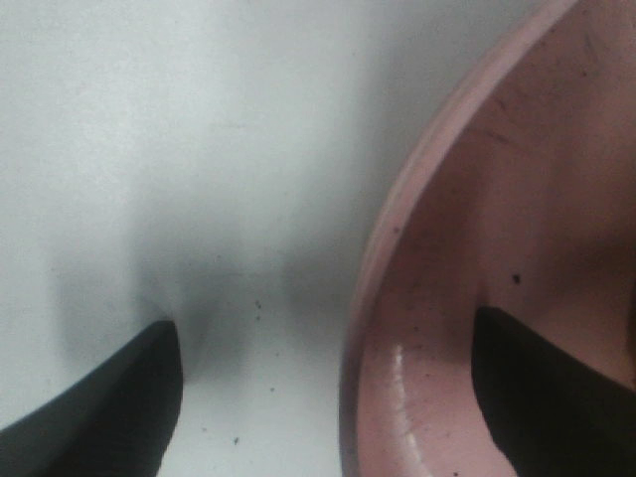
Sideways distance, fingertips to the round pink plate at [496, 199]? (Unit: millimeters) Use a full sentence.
With respect to the gripper tips, the lateral displacement of the round pink plate at [496, 199] is 39 mm to the right.

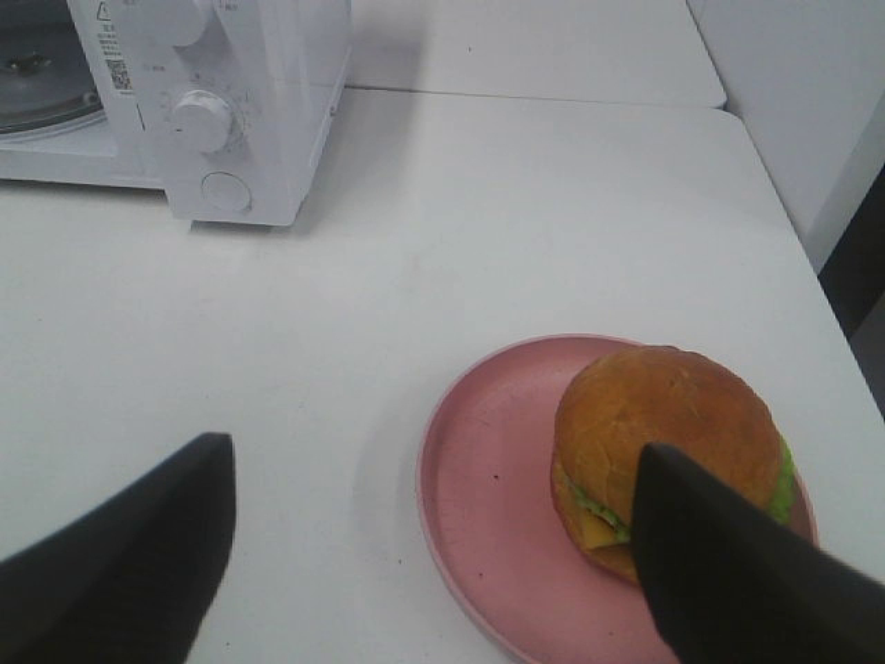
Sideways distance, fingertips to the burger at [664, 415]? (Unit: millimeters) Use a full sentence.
With respect to the gripper tips, the lateral displacement of the burger at [664, 415] is 101 mm to the right.

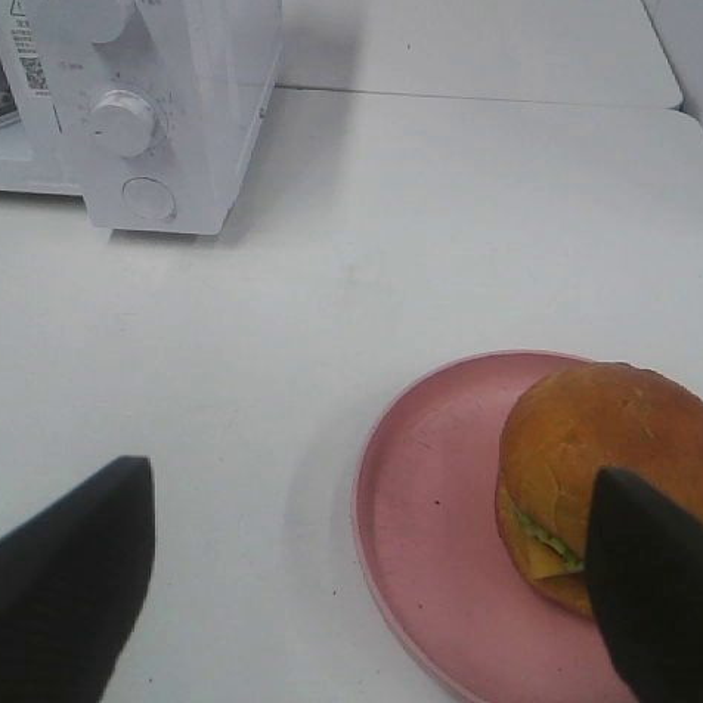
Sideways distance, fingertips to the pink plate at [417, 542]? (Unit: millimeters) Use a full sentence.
With respect to the gripper tips, the lateral displacement of the pink plate at [417, 542] is 23 mm to the right.

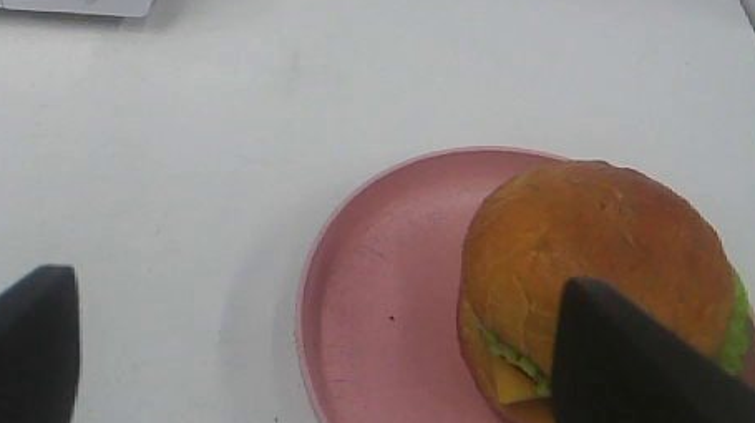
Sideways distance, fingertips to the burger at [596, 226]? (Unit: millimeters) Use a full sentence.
With respect to the gripper tips, the lateral displacement of the burger at [596, 226] is 104 mm to the right.

